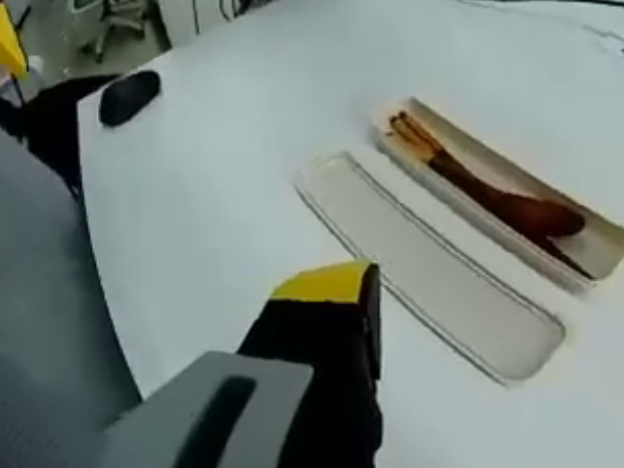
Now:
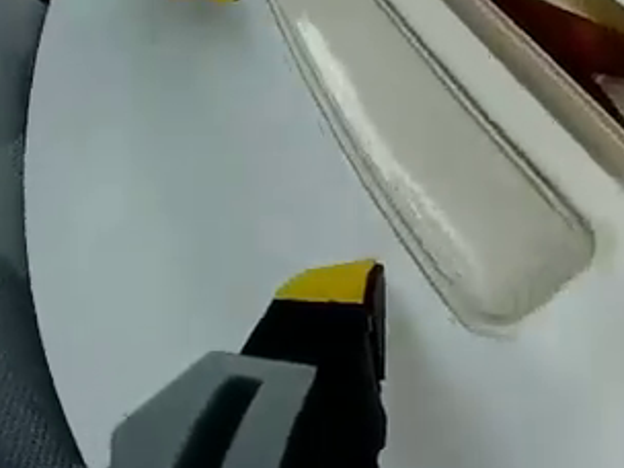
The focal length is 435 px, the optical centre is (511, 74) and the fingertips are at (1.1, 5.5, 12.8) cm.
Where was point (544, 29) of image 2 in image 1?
[507, 212]
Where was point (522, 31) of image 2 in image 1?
[493, 215]
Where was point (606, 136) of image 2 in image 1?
[556, 270]
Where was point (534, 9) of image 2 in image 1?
[498, 198]
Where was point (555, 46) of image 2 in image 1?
[515, 222]
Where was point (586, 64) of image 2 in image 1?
[538, 230]
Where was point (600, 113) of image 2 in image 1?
[552, 259]
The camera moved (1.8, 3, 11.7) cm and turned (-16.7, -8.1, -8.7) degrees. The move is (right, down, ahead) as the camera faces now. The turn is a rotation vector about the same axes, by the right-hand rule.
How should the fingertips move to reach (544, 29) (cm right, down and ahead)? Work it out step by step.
Same point in image 1: (507, 212)
Lens distortion: too large to triangulate
Depth ≈ 19.3 cm
Right of the camera = (x - centre x) · depth / focal length = (544 - 511) · 19.3 / 435 = 1.5 cm
Down from the camera = (y - centre y) · depth / focal length = (29 - 74) · 19.3 / 435 = -2.0 cm
From the fingertips = (right, down, depth) - fingertips = (1.5, -2.0, 19.3) - (1.1, 5.5, 12.8) = (0.4, -7.5, 6.5) cm
If I closed now, would that point be between the fingertips? no
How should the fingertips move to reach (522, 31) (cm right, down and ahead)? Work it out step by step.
Same point in image 1: (493, 215)
Lens distortion: too large to triangulate
Depth ≈ 18.1 cm
Right of the camera = (x - centre x) · depth / focal length = (522 - 511) · 18.1 / 435 = 0.5 cm
Down from the camera = (y - centre y) · depth / focal length = (31 - 74) · 18.1 / 435 = -1.8 cm
From the fingertips = (right, down, depth) - fingertips = (0.5, -1.8, 18.1) - (1.1, 5.5, 12.8) = (-0.6, -7.3, 5.3) cm
If I closed now, would that point be between the fingertips? no
